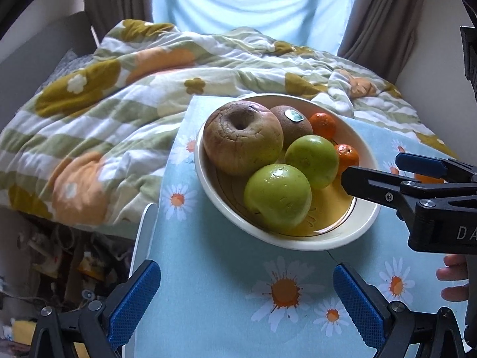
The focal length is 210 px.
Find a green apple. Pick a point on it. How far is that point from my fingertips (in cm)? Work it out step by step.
Where the fingertips would meet: at (247, 257), depth: about 13.1 cm
Green apple: at (277, 193), depth: about 14.1 cm
Ahead = object depth - fingertip depth = 14.1 - 13.1 = 1.0 cm
Right of the fingertips: about 2.1 cm
Down from the fingertips: about -4.2 cm
Distance = sqrt(ahead^2 + right^2 + down^2) = sqrt(1.0^2 + 2.1^2 + (-4.2)^2) = 4.8 cm
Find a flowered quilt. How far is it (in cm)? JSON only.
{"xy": [81, 155], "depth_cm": 41.5}
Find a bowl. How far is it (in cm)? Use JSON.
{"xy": [355, 226], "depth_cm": 16.5}
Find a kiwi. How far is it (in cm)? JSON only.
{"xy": [294, 128], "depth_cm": 19.9}
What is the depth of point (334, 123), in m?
0.220
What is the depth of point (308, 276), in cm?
16.8
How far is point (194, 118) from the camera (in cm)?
24.7
